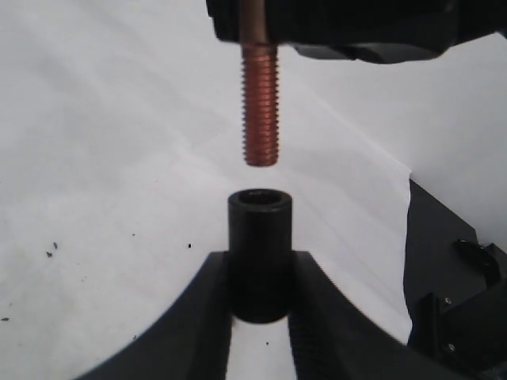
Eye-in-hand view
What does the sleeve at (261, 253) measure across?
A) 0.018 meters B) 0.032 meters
A
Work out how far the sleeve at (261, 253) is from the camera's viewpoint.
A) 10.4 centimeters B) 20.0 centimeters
A
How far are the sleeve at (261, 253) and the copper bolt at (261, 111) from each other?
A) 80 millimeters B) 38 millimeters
B
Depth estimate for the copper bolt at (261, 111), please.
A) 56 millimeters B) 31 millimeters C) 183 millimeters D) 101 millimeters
D
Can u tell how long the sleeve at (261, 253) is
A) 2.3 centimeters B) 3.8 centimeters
B
